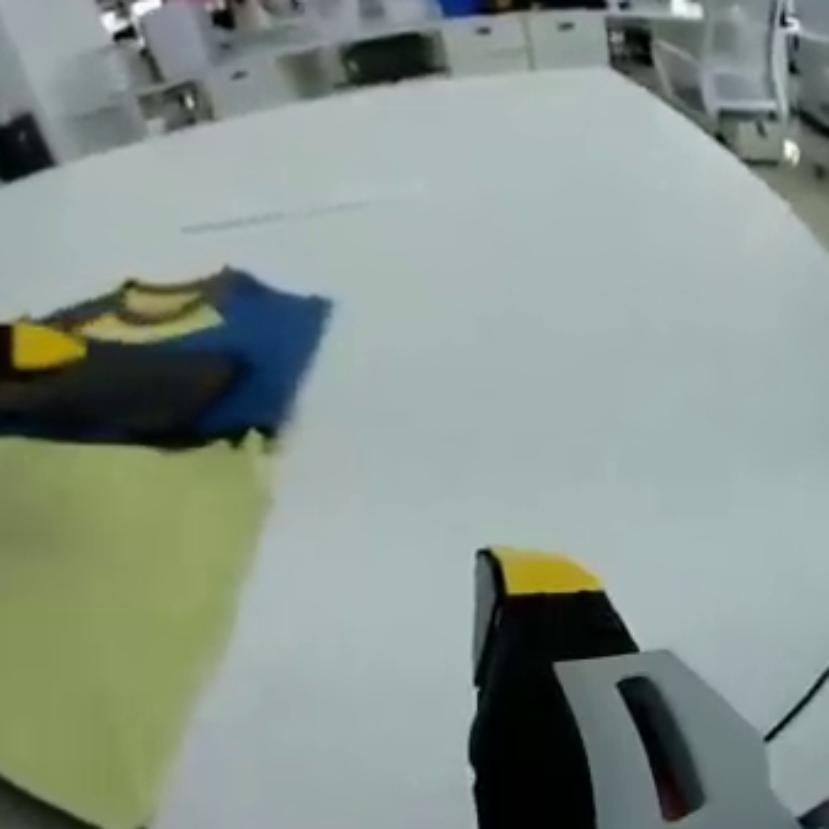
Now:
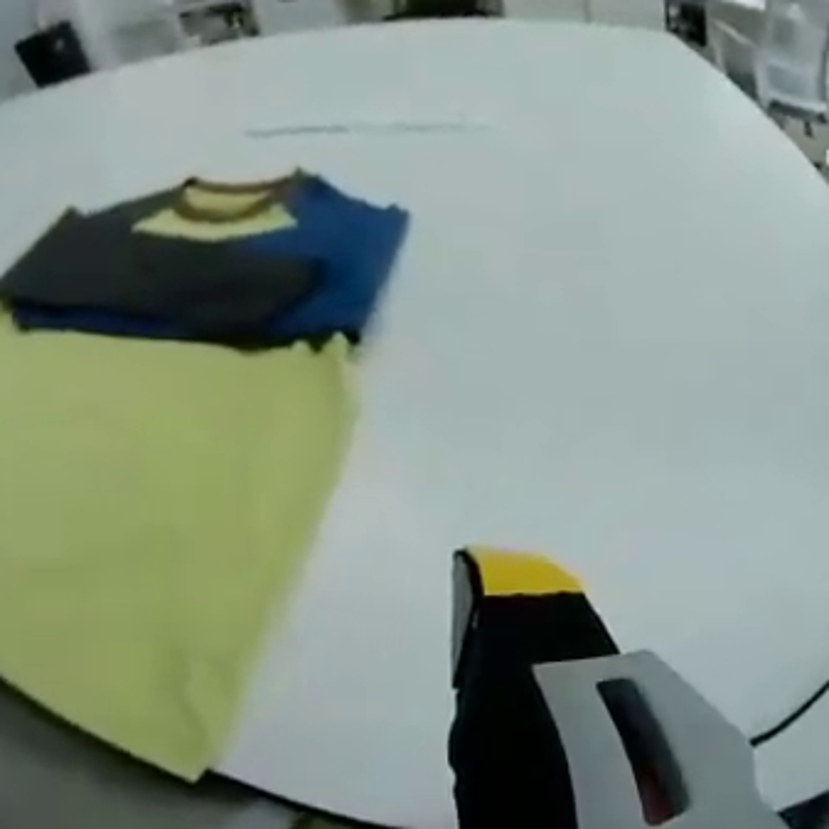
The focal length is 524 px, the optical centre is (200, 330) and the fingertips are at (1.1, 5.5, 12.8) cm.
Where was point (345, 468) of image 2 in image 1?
[259, 556]
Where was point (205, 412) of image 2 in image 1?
[132, 510]
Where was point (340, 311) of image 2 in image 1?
[258, 407]
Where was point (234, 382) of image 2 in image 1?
[159, 482]
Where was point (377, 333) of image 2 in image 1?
[294, 424]
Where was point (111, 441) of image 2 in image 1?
[50, 540]
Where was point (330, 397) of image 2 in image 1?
[245, 491]
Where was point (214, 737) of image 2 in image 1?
[147, 798]
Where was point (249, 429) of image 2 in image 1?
[171, 525]
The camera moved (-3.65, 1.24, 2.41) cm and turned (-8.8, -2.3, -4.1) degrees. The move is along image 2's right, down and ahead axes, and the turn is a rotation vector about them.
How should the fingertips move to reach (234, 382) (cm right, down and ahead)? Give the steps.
Match in image 1: (159, 482)
Lens distortion: small
Corrected for the turn = (159, 482) rotated by (8.8, 2.3, 4.1) degrees = (174, 395)
Disparity in x = 174 - 234 = -60 px
Pixels from centre = 174 - 200 = -26 px
Depth = (focal length * move right - pixels from centre * move ahead) / disparity = (524 * (-3.65) - (-26) * 2.41) / (-60) = (-1912.6 - (-62.66)) / (-60) = -1849.94 / (-60) = 30.8 cm
Right of the camera = (x - centre x) * depth / focal length = (234 - 200) * 30.8 / 524 = 2.0 cm
Down from the camera = (y - centre y) * depth / focal length = (382 - 330) * 30.8 / 524 = 3.1 cm
From the fingertips = (right, down, depth) - fingertips = (2.0, 3.1, 30.8) - (1.1, 5.5, 12.8) = (0.9, -2.4, 18.0) cm
Would closing now pinch that exact spot? no
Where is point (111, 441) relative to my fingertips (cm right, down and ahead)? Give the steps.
Match in image 1: (50, 540)
Lens distortion: too large to triangulate
Depth by eye ~ 29.3 cm
Right of the camera ~ -5.1 cm
Down from the camera ~ 6.4 cm
From the fingertips = (right, down, depth) - fingertips = (-5.1, 6.4, 29.3) - (1.1, 5.5, 12.8) = (-6.2, 0.9, 16.5) cm
Would closing now pinch that exact spot? no
